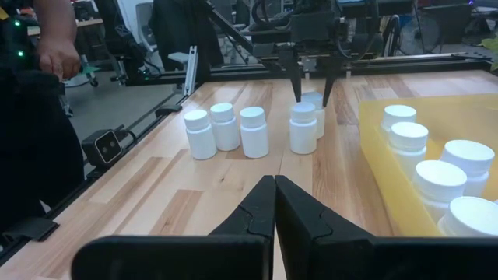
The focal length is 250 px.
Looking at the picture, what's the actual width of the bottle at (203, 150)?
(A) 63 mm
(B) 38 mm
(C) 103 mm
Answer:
(B)
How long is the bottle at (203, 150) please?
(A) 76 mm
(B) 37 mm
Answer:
(A)
